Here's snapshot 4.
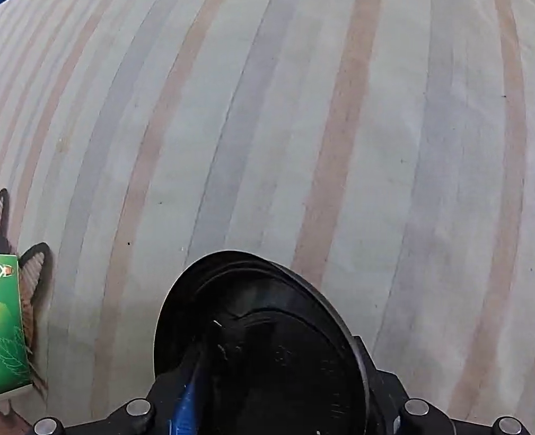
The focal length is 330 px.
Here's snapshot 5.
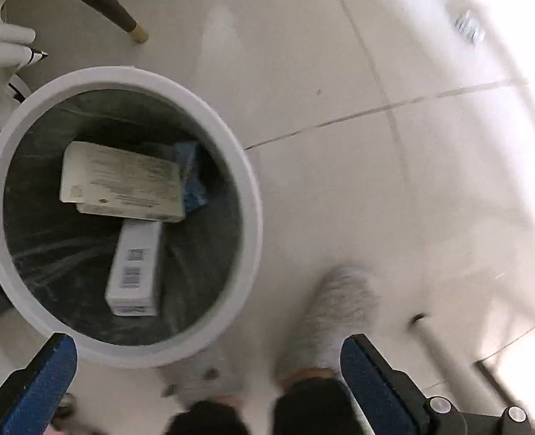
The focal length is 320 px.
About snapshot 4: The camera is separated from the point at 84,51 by 16.8 cm.
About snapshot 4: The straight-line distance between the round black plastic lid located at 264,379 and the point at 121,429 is 5.4 cm.
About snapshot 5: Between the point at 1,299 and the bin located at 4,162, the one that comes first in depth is the bin located at 4,162.
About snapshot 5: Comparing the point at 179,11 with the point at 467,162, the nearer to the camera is the point at 179,11.
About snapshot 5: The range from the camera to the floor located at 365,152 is 48.0 cm.
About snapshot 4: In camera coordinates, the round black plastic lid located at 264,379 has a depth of 10.2 cm.
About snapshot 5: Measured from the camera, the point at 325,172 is 48.2 cm away.
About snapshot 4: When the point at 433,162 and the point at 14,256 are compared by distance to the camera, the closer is the point at 433,162.
